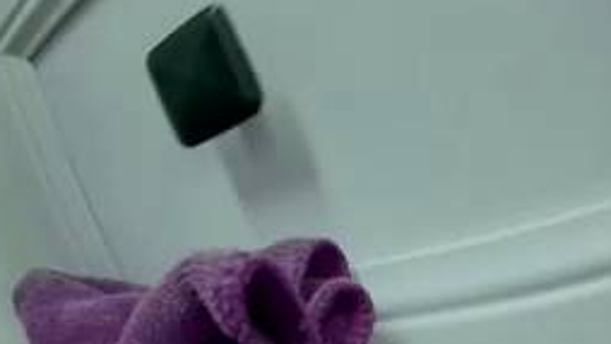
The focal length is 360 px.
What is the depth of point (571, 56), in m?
0.067
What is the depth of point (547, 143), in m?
0.075
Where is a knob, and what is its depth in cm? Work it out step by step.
Position in the image: (205, 73)
Edge pixels: (178, 28), (228, 127)
Size in pixels = √((228 − 178)² + (127 − 28)²) = 111 px
True size ≈ 3.0 cm
Distance from the camera = focal length × true size ÷ size in pixels = 360 × 3.0 ÷ 111 = 9.7 cm
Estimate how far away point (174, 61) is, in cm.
9.3
